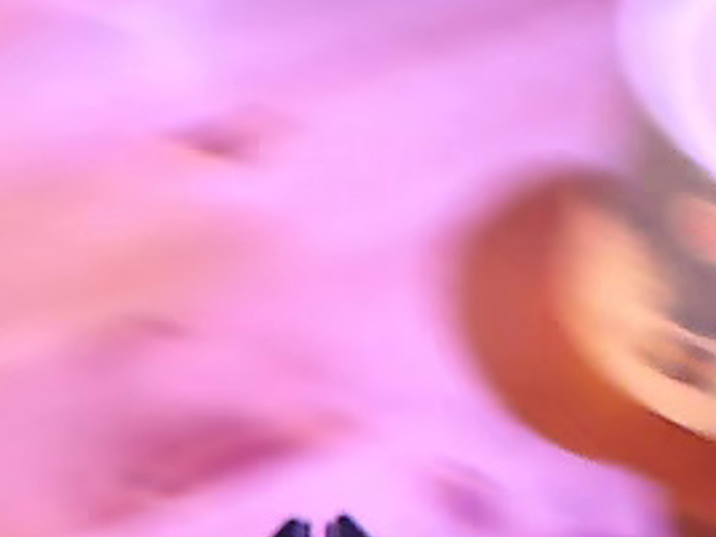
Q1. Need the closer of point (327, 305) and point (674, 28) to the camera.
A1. Point (674, 28)

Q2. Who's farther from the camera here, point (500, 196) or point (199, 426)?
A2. Point (500, 196)

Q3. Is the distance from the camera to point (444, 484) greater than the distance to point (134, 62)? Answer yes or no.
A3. No

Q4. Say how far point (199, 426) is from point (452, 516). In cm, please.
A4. 6 cm

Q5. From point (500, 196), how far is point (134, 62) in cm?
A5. 11 cm

